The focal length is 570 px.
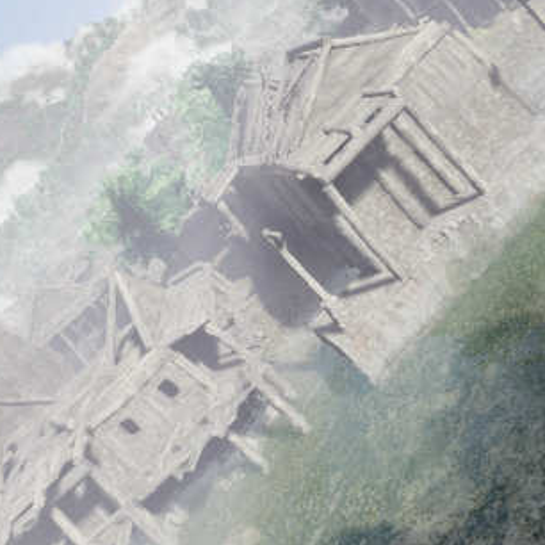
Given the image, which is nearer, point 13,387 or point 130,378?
point 130,378

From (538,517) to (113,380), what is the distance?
741 inches

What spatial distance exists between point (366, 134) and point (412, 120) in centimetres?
383

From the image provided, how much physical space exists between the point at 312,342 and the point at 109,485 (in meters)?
10.3

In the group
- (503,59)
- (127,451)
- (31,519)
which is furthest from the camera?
(503,59)

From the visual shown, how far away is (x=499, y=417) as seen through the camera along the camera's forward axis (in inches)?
638

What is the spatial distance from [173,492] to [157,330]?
22.0ft

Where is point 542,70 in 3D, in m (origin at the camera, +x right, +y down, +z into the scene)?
(13.21, -10.22, 28.79)

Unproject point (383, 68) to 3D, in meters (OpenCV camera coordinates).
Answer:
(4.64, -8.76, 23.81)

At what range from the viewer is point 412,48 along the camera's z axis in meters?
23.9

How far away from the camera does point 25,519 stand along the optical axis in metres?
23.0

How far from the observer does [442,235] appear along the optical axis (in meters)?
23.2

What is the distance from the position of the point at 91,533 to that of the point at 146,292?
1067 cm

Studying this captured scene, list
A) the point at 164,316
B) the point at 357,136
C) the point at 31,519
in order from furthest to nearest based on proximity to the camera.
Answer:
1. the point at 164,316
2. the point at 31,519
3. the point at 357,136

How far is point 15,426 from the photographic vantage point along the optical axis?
39668mm

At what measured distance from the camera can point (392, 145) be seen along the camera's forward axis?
24149 millimetres

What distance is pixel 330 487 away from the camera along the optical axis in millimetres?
19466

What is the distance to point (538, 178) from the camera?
76.0ft

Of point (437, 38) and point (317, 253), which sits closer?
point (437, 38)

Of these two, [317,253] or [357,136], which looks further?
[317,253]

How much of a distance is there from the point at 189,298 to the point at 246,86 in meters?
15.5

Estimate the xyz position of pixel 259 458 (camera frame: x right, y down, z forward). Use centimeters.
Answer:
(-70, 687, 2340)

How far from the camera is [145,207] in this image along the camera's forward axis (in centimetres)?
4323
